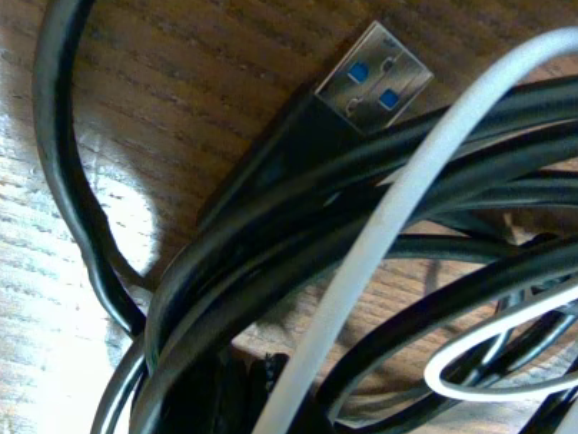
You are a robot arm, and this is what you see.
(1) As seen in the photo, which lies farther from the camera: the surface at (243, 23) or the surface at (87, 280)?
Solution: the surface at (87, 280)
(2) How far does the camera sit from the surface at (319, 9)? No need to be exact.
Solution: 0.06 m
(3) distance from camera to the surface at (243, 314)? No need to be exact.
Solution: 0.07 m
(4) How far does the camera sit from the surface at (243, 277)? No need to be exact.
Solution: 0.08 m
